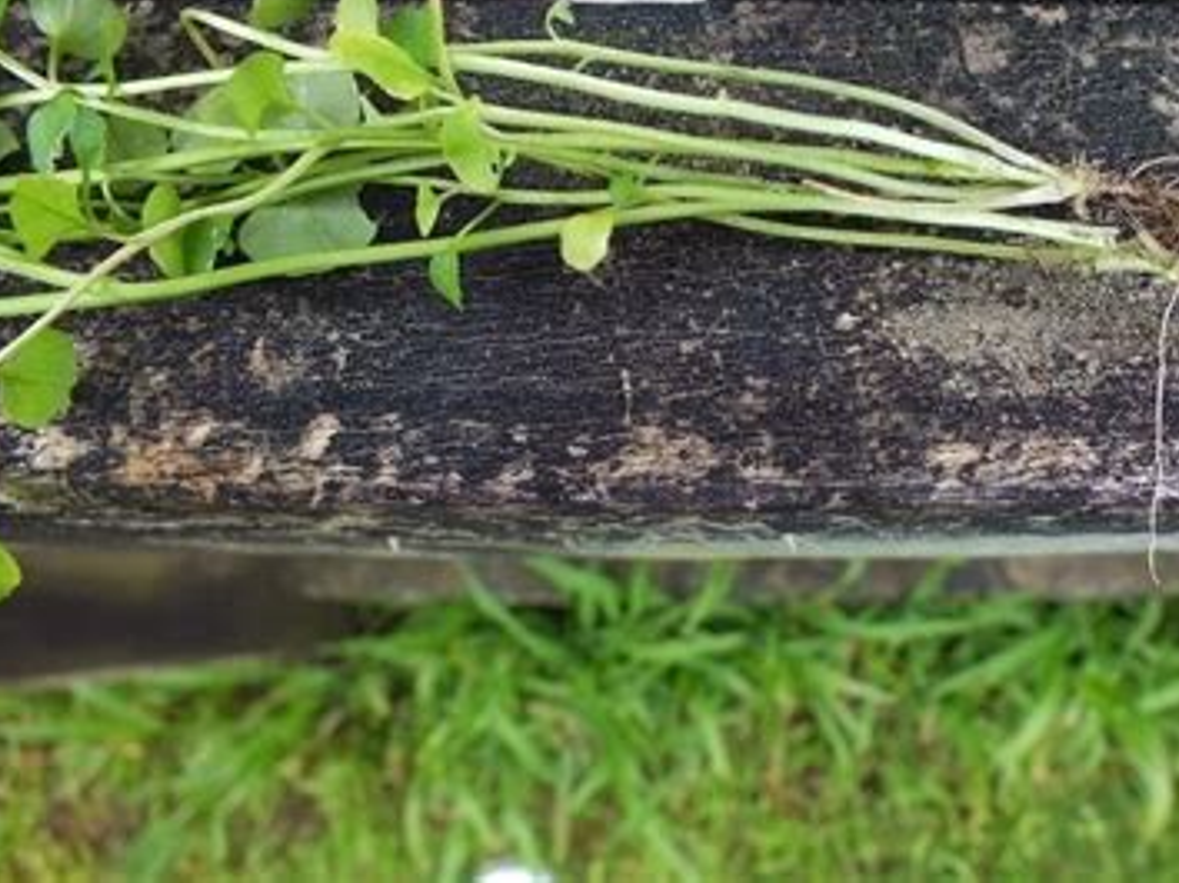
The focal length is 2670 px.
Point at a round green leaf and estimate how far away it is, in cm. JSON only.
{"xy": [308, 228], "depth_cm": 44.4}
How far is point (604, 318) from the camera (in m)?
0.451
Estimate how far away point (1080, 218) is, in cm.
45.2
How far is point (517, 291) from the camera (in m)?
0.451
